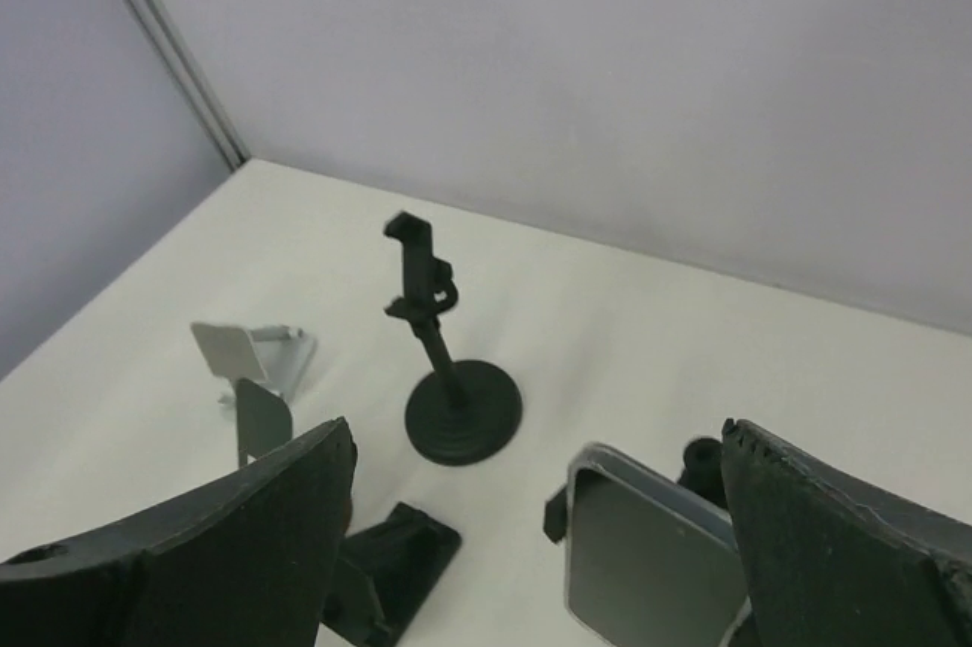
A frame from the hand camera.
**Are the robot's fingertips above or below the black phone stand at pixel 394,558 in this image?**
In the image, the robot's fingertips are above the black phone stand at pixel 394,558.

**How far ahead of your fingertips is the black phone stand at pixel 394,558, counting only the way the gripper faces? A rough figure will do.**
Something like 0.11 m.

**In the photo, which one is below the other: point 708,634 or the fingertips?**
Point 708,634 appears below the fingertips in the photo.

